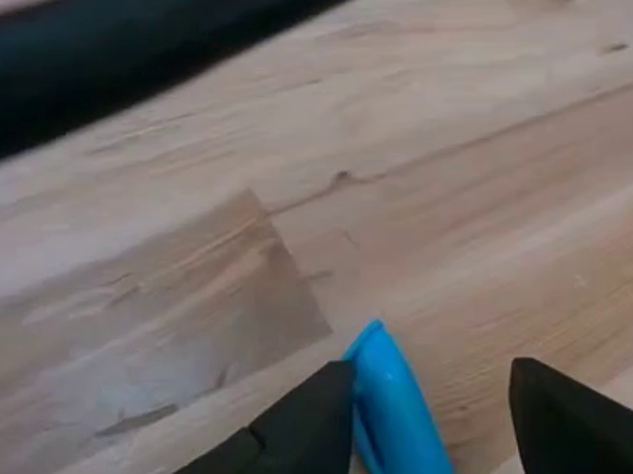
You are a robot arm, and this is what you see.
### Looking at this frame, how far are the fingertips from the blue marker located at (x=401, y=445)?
15 mm

